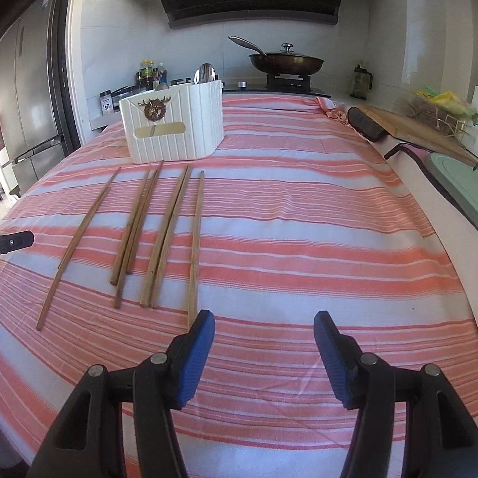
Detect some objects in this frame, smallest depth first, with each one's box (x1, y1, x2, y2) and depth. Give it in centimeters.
- wooden chopstick: [188, 171, 205, 329]; 14.9 cm
- wooden chopstick: [140, 167, 189, 307]; 15.7 cm
- wooden chopstick: [150, 166, 191, 308]; 16.9 cm
- wooden chopstick: [110, 169, 150, 285]; 17.0 cm
- wooden chopstick: [126, 167, 161, 274]; 25.7 cm
- white utensil holder box: [119, 80, 224, 164]; 29.1 cm
- metal spoon: [193, 63, 216, 84]; 30.5 cm
- frying pan: [228, 36, 324, 76]; 63.3 cm
- gas stove: [223, 74, 331, 98]; 74.1 cm
- french press: [350, 64, 373, 100]; 81.9 cm

